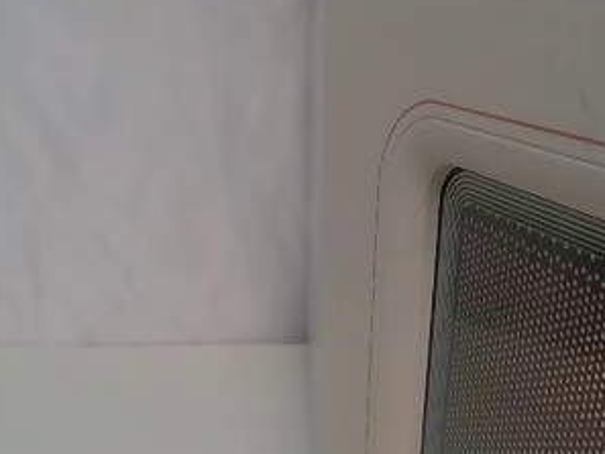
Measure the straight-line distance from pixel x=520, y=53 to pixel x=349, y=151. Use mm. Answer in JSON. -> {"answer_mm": 85}
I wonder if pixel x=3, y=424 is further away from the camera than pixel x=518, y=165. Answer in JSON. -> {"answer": true}
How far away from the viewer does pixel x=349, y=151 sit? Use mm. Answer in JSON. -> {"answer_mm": 249}
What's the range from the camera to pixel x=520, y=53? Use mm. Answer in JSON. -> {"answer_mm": 171}
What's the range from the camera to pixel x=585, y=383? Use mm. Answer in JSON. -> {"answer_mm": 173}
